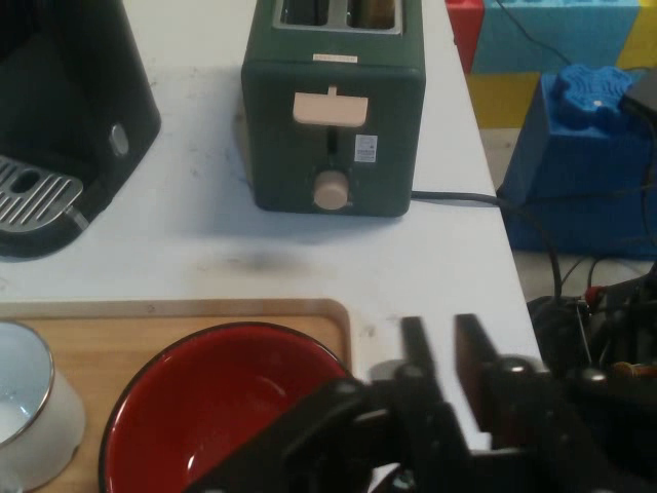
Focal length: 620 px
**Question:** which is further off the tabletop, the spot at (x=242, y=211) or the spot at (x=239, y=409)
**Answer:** spot at (x=239, y=409)

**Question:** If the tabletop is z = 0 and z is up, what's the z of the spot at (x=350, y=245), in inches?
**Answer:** 0.0

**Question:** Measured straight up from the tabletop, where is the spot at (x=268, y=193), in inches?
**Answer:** 1.1

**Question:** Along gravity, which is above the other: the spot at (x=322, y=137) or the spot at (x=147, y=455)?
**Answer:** spot at (x=322, y=137)

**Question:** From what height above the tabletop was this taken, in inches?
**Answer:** 16.0

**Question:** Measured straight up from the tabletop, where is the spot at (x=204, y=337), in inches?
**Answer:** 2.8

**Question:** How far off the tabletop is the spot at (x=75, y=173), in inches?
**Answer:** 1.0

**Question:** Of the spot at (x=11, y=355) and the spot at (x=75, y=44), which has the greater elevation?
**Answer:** spot at (x=75, y=44)

